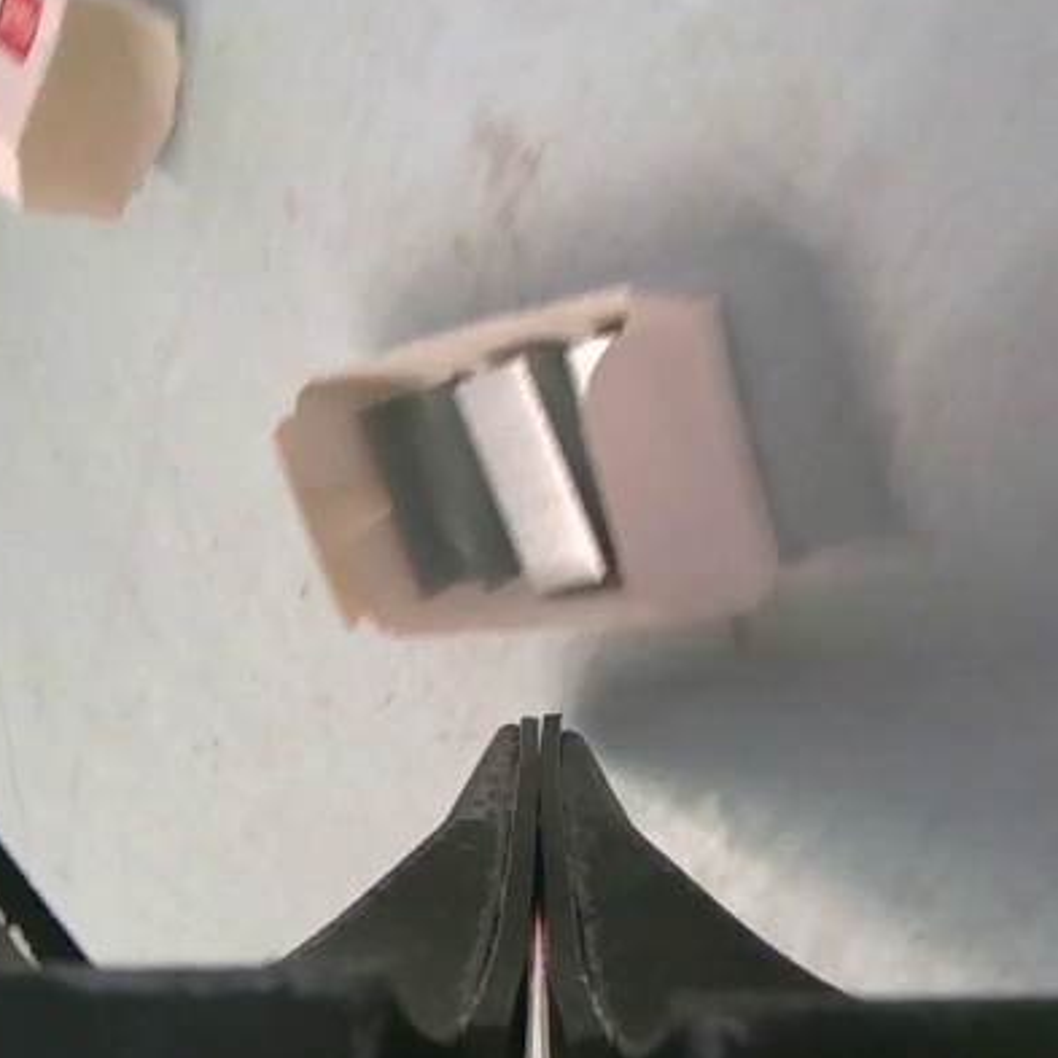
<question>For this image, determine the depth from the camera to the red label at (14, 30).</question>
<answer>14.5 centimeters.</answer>
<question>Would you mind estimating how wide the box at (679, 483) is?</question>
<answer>3.5 centimeters.</answer>
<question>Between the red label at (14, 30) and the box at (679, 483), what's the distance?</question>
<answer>10.4 centimeters.</answer>
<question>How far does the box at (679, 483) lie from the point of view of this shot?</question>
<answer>11.7 centimeters.</answer>
